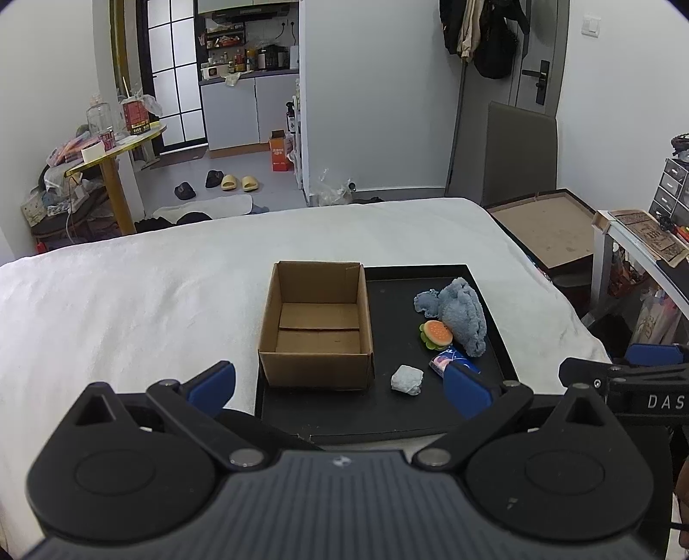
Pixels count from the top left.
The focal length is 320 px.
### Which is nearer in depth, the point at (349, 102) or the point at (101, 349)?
point at (101, 349)

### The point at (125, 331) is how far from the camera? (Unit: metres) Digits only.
0.57

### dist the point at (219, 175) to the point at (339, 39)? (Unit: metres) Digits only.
1.32

